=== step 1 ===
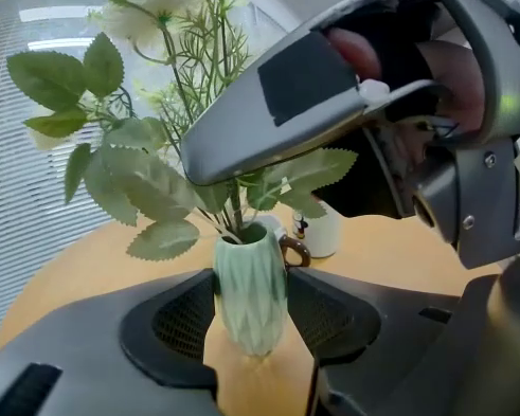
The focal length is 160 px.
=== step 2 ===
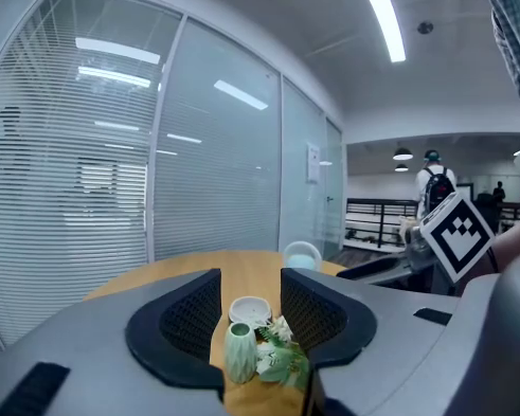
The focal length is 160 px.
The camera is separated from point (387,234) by 275 centimeters.
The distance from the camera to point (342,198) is 272 centimeters.
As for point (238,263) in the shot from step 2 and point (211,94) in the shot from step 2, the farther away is point (211,94) in the shot from step 2.
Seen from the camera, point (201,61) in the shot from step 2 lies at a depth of 77 centimeters.
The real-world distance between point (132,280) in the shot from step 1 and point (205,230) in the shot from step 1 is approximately 19 centimeters.
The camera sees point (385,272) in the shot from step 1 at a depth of 20 centimeters.
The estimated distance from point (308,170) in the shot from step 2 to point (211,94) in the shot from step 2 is 133 centimeters.
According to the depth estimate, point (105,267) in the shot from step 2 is 57 centimeters from the camera.
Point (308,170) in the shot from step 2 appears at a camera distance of 180 centimeters.
